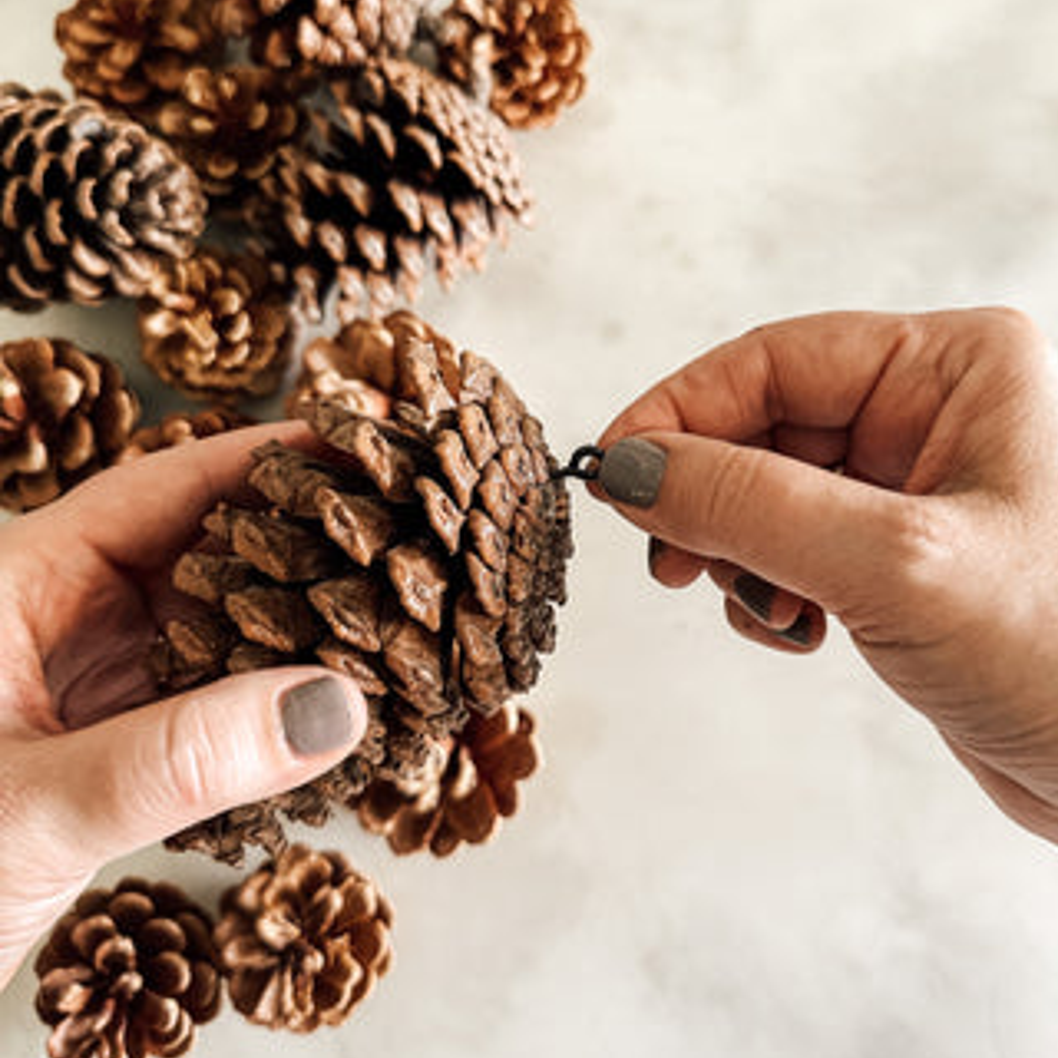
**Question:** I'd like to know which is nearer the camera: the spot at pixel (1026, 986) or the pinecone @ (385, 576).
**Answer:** the pinecone @ (385, 576)

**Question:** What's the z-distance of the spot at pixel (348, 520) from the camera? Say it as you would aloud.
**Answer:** twenty-seven centimetres

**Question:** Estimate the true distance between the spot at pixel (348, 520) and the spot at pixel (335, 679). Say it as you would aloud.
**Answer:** three centimetres

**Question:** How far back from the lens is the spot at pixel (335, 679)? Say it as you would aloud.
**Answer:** twenty-eight centimetres

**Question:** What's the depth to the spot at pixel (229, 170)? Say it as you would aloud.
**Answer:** thirty-nine centimetres

